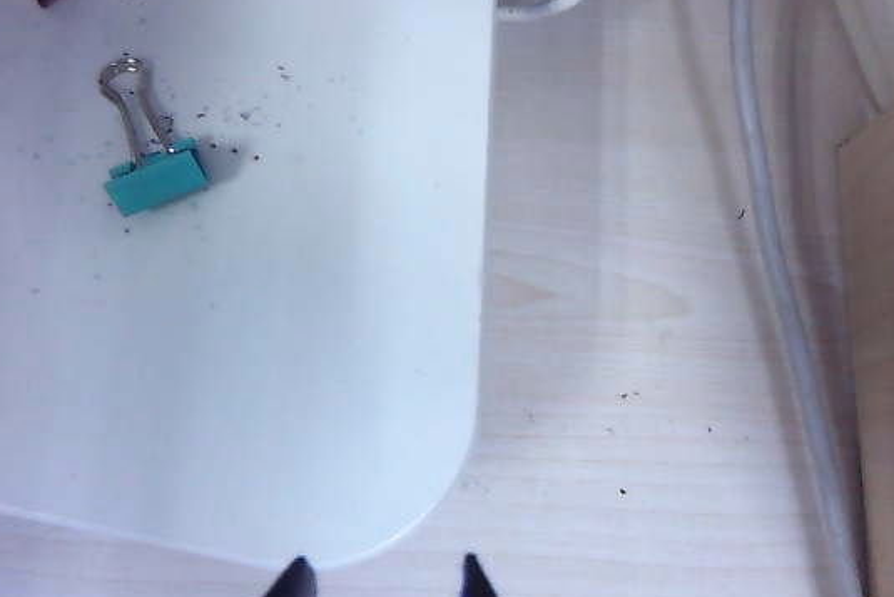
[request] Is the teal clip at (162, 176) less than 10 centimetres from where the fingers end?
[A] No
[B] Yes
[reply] A
